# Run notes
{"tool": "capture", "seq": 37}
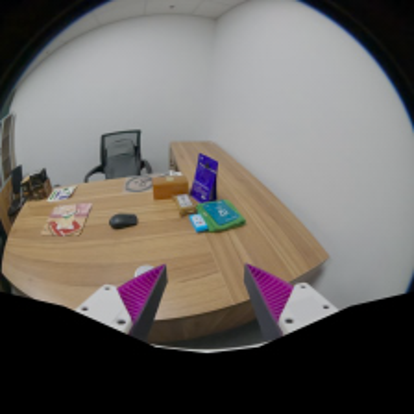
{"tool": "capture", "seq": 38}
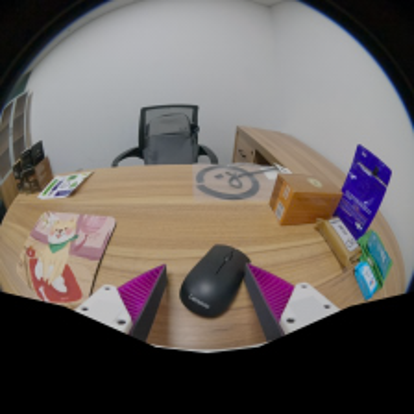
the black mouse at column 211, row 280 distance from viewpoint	16 cm
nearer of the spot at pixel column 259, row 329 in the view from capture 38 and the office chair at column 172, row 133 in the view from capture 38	the spot at pixel column 259, row 329 in the view from capture 38
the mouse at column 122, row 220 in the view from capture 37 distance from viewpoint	52 cm
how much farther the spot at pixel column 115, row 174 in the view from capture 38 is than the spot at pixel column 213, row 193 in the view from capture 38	5 cm
